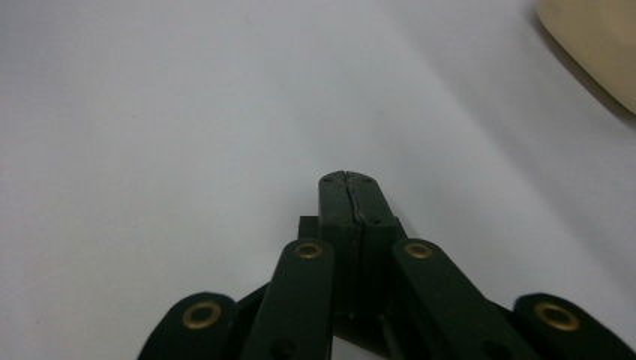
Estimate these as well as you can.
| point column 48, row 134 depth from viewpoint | 13.6 cm |
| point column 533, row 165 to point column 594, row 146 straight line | 2.6 cm |
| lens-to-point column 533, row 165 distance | 12.2 cm |
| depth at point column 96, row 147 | 13.3 cm |
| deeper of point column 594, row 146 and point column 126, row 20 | point column 126, row 20 |
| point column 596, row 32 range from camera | 11.8 cm |
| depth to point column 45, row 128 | 13.7 cm |
